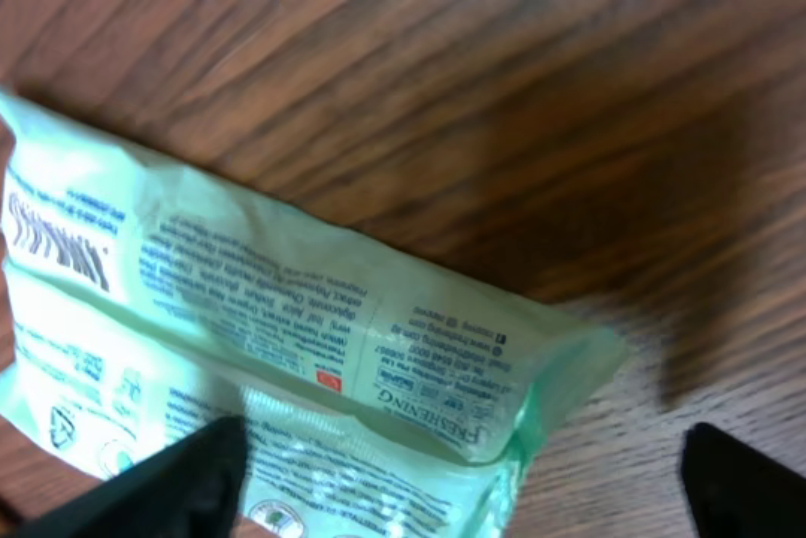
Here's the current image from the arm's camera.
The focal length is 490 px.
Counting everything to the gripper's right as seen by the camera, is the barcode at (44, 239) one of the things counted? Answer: No
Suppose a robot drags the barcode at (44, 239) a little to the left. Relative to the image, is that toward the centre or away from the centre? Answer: Away from the centre
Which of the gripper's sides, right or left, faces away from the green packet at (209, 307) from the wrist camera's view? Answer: Right
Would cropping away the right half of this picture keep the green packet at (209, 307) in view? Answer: Yes
